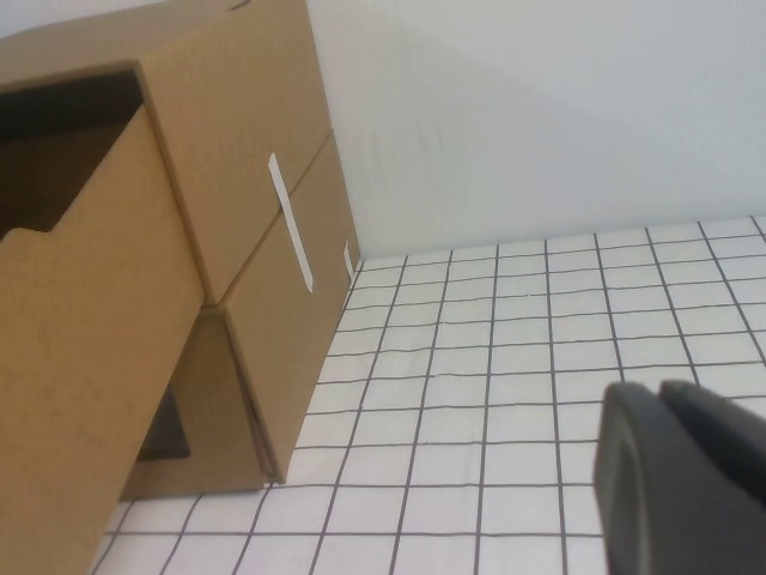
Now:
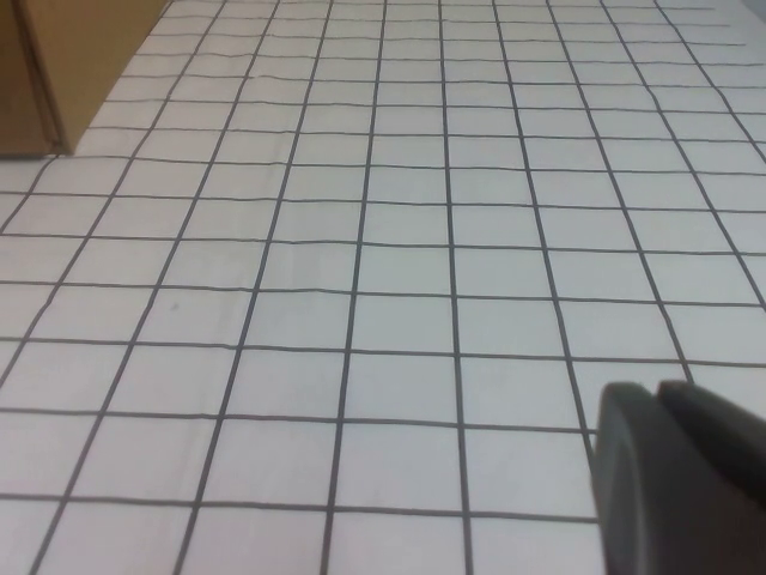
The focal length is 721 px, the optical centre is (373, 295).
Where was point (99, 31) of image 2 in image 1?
[301, 356]
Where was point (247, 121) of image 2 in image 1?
[434, 431]
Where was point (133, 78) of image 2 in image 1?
[328, 385]
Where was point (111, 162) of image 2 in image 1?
[318, 491]
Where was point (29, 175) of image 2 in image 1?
[250, 511]
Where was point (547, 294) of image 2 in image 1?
out of view
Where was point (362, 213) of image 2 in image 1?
[563, 551]
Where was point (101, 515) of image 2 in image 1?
out of view
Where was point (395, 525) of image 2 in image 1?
out of view
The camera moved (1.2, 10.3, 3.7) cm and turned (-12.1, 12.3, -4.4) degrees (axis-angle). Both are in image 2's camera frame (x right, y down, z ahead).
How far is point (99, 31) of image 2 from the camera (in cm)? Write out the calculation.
In image 1: (301, 356)
Lens distortion: small
With the camera's turn undone = (301, 356) rotated by (12.1, -12.3, 4.4) degrees = (139, 190)
Shift in y = 190 - 31 = 159 px
Pixels from centre = 190 - 295 = -105 px
Depth = (focal length * move down - pixels from centre * move ahead) / shift = (721 * 10.3 - (-105) * 3.7) / 159 = (7426.3 - (-388.5)) / 159 = 7814.8 / 159 = 49.1 cm
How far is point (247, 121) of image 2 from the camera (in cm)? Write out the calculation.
In image 1: (434, 431)
Lens distortion: small
With the camera's turn undone = (434, 431) rotated by (12.1, -12.3, 4.4) degrees = (274, 275)
Shift in y = 275 - 121 = 154 px
Pixels from centre = 275 - 295 = -20 px
Depth = (focal length * move down - pixels from centre * move ahead) / shift = (721 * 10.3 - (-20) * 3.7) / 154 = (7426.3 - (-74)) / 154 = 7500.3 / 154 = 48.7 cm
